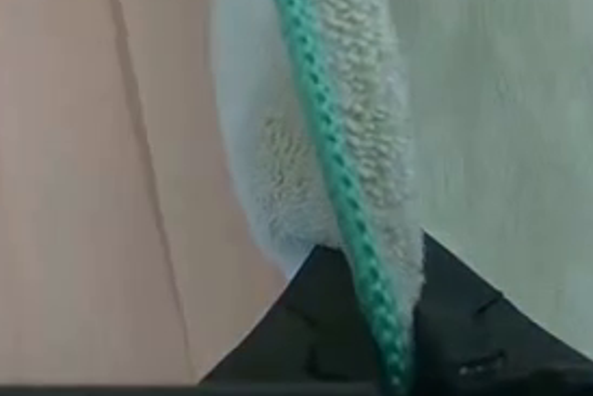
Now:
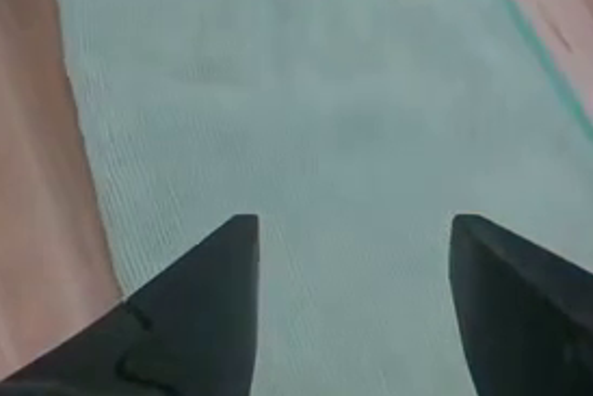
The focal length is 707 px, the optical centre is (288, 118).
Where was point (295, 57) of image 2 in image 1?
out of view
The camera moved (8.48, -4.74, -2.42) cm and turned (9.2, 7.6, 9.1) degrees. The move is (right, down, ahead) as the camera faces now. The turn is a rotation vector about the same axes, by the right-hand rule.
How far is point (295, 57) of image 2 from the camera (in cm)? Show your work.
Match in image 1: out of view, so can't triangulate
Depth by eye ≈ 30.3 cm
